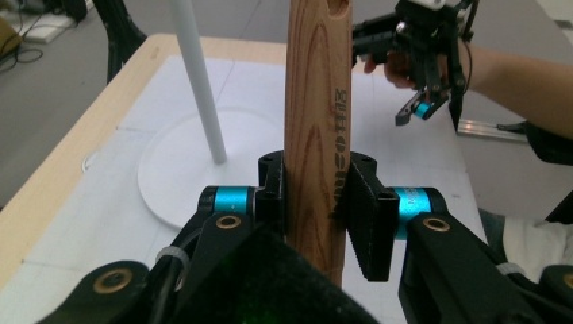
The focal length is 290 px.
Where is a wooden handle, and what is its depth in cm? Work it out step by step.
Position in the image: (319, 51)
Edges: (285, 141), (349, 142)
Apparent span = √((349 − 285)² + (142 − 141)²) = 64 px
Physical span ≈ 2.0 cm
Distance from the camera = focal length × physical span / apparent span = 290 × 2.0 / 64 = 9.1 cm
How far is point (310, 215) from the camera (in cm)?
9.6
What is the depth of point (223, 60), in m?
0.543
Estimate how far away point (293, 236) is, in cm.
9.9
